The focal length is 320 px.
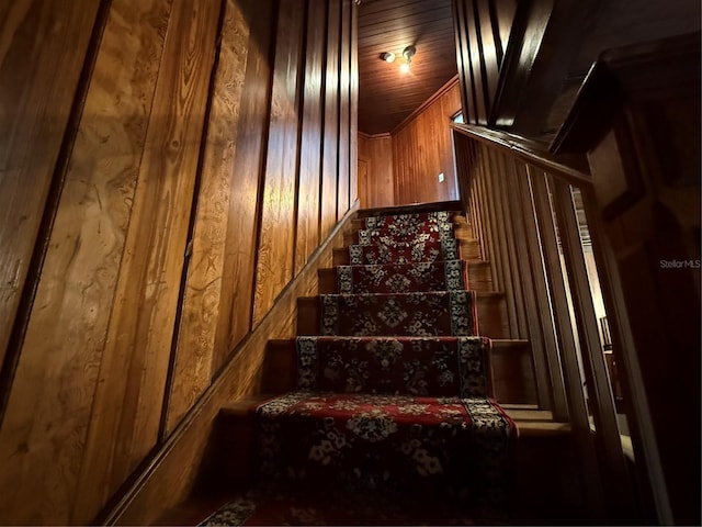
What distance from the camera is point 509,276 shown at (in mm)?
1386

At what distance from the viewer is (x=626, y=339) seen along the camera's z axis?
1.92 feet

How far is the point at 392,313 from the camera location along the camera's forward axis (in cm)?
152

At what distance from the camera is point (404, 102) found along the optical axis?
529 cm

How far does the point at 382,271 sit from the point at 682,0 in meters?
1.53

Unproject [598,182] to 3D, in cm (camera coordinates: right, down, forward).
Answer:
(39, -13, 50)

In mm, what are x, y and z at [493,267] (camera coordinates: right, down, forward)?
(761, 21, 1708)

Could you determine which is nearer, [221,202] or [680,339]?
[680,339]

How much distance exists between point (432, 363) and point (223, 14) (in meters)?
1.59

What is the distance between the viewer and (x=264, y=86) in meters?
1.59

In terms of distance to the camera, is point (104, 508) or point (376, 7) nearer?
point (104, 508)

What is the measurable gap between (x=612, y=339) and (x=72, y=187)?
1.18m

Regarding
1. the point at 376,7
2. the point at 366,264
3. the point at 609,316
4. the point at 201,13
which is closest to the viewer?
the point at 609,316

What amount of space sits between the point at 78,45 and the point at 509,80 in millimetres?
1397

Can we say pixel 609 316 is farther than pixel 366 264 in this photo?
No

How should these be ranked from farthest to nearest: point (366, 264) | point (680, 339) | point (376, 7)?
1. point (376, 7)
2. point (366, 264)
3. point (680, 339)

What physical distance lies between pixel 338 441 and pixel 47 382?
0.70m

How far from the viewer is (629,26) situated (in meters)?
1.15

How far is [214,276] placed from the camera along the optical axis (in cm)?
114

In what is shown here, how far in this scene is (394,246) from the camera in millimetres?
2277

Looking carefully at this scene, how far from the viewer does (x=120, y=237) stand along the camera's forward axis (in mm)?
814

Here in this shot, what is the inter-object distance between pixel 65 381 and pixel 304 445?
619mm

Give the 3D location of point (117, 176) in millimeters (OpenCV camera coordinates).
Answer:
(-596, -223, 815)
